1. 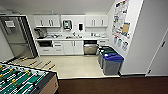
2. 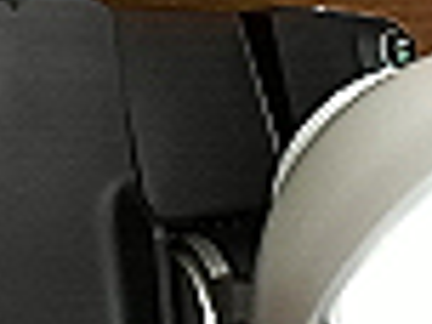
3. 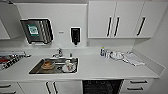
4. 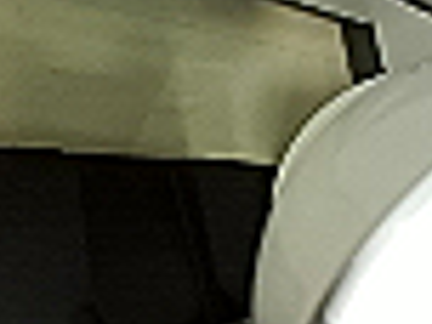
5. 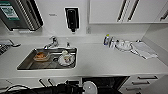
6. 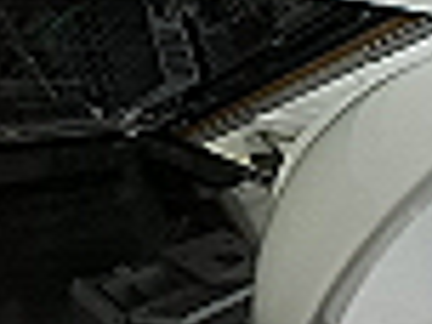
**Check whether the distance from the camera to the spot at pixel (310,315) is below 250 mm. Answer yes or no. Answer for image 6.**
yes

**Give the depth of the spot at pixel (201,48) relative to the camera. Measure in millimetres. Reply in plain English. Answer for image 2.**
Measured from the camera, the spot at pixel (201,48) is 581 mm away.

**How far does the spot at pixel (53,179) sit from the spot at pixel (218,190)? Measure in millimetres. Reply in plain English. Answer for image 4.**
Taking depth into account, the spot at pixel (218,190) and the spot at pixel (53,179) are 262 mm apart.

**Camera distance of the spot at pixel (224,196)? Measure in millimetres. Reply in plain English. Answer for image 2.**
The depth at the spot at pixel (224,196) is 546 mm.

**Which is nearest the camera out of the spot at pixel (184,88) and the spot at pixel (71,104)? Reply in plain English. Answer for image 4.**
Comparing the spot at pixel (184,88) and the spot at pixel (71,104), the smaller distance from the camera belongs to the spot at pixel (71,104).

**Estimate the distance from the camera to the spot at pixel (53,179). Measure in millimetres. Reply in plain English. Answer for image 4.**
In camera coordinates, the spot at pixel (53,179) has a depth of 605 mm.

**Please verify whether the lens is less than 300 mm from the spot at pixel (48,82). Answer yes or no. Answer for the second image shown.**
no

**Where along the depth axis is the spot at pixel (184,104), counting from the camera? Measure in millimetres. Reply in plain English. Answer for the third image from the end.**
The depth of the spot at pixel (184,104) is 1121 mm.

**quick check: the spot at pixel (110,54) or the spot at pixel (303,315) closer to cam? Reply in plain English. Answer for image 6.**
Depth-wise, of the spot at pixel (110,54) and the spot at pixel (303,315), the nearer is the spot at pixel (303,315).

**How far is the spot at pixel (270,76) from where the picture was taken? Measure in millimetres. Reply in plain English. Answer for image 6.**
The spot at pixel (270,76) sits 893 mm from the camera.

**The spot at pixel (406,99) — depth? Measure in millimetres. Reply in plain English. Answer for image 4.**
The estimated depth of the spot at pixel (406,99) from the camera is 176 mm.

